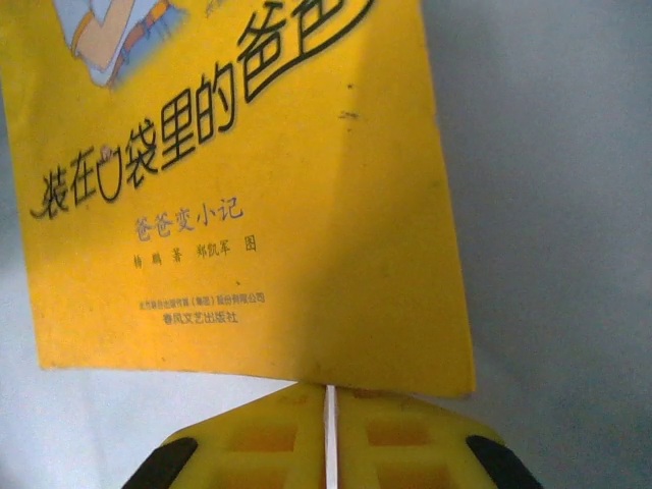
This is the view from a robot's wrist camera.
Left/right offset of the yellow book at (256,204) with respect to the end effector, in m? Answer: Left 0.017 m.
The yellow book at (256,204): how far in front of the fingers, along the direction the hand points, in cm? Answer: 1.8 cm.
